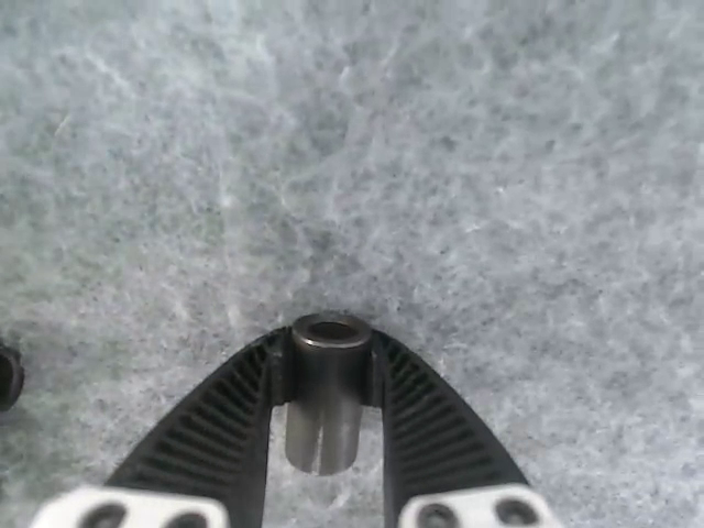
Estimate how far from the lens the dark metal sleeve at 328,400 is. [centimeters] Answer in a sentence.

Along the camera's viewing axis, the dark metal sleeve at 328,400 is 11.1 centimeters out.

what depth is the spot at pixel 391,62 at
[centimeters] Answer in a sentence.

The depth at the spot at pixel 391,62 is 9.9 centimeters.

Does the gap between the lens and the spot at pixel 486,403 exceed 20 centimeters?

no

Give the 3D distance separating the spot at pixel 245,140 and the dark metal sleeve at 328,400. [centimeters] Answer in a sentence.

In the real scene, the spot at pixel 245,140 and the dark metal sleeve at 328,400 are separated by 6.0 centimeters, point to point.

